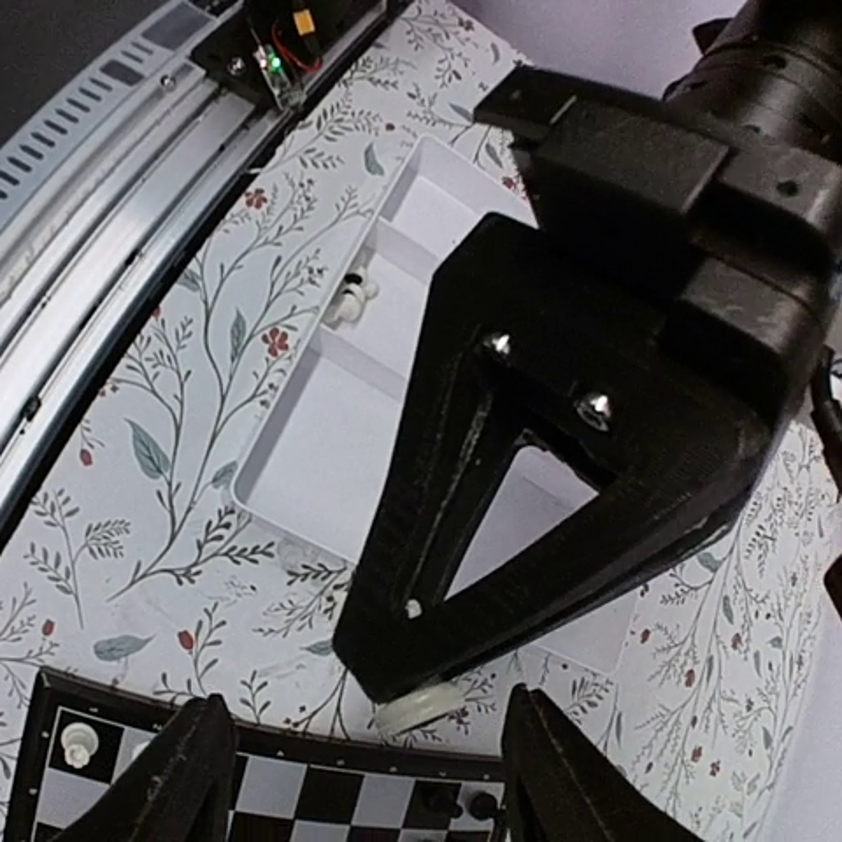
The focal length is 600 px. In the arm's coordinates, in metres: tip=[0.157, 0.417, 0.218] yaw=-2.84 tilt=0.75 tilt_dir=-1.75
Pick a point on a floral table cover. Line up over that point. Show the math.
Floral table cover: at (134, 583)
Going straight down, the gripper lands at: (198, 605)
Gap right in the image ~ -0.033 m
Gap up in the image ~ 0.011 m
Image right, in the arm's axes = (cos(yaw), sin(yaw)) = (cos(-2.84), sin(-2.84)) = (-0.955, -0.297)
Image up, in the arm's axes = (-sin(yaw), cos(yaw)) = (0.297, -0.955)
Move = gap right * image right + gap up * image up = -0.033 * (-0.955, -0.297) + 0.011 * (0.297, -0.955) = (0.035, -0.001) m
New position = tip + move = (0.157, 0.417) + (0.035, -0.001) = (0.192, 0.416) m
Length of the move = sqrt(0.035**2 + (-0.001)**2) = 0.035 m
Lined up already (within 0.02 m)? 0.035 >= 0.02, so no
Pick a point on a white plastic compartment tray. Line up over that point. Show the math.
White plastic compartment tray: at (313, 472)
Going straight down, the gripper lands at: (198, 605)
Gap right in the image ~ 0.062 m
Gap up in the image ~ 0.070 m
Image right, in the arm's axes = (cos(yaw), sin(yaw)) = (cos(-2.84), sin(-2.84)) = (-0.955, -0.297)
Image up, in the arm's axes = (-sin(yaw), cos(yaw)) = (0.297, -0.955)
Move = gap right * image right + gap up * image up = 0.062 * (-0.955, -0.297) + 0.070 * (0.297, -0.955) = (-0.038, -0.085) m
New position = tip + move = (0.157, 0.417) + (-0.038, -0.085) = (0.119, 0.332) m
Length of the move = sqrt((-0.038)**2 + (-0.085)**2) = 0.093 m
Lined up already (within 0.02 m)? 0.093 >= 0.02, so no
